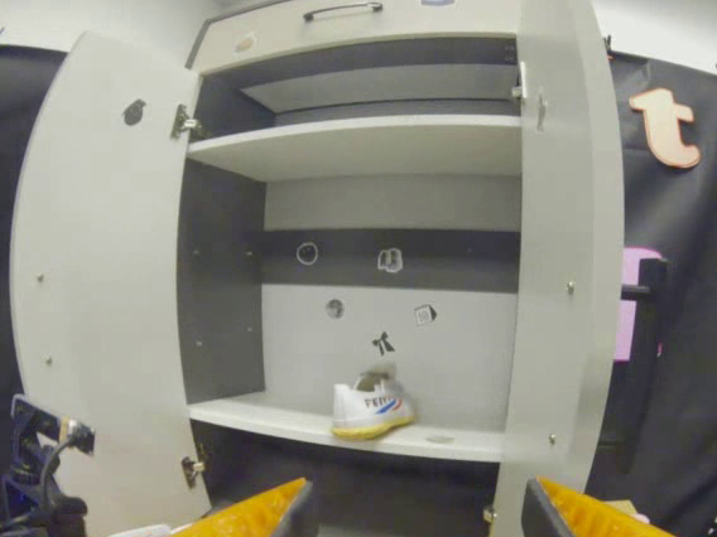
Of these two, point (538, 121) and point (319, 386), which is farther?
point (319, 386)

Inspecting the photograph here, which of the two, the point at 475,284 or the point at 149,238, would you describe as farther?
the point at 475,284

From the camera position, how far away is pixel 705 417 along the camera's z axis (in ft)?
2.350

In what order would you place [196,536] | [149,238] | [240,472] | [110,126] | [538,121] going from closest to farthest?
[196,536], [538,121], [110,126], [149,238], [240,472]

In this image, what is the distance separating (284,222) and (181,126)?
331 millimetres

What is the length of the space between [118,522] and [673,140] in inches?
58.29

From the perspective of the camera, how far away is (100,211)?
16.34 inches

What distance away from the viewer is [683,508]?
692 millimetres

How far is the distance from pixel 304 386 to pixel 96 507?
1.677 feet

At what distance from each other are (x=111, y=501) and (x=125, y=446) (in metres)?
0.087

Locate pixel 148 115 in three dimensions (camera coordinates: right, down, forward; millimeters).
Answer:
(-296, -252, 470)

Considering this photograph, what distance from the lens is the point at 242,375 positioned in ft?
2.398

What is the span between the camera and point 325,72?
0.602 m

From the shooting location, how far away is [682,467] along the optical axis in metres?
0.720

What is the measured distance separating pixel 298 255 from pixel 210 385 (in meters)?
0.329

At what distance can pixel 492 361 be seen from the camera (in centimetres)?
67.8

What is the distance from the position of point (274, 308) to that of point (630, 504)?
1.070 m

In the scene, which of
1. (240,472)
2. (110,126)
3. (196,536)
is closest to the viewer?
(196,536)

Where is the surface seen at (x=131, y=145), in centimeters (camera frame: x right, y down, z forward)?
(-30.3, -19.6, 45.3)

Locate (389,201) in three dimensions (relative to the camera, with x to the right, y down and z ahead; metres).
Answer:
(0.055, -0.145, 0.751)

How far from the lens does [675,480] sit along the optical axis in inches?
28.31

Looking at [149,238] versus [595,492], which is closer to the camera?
[149,238]

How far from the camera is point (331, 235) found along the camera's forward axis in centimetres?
78.1
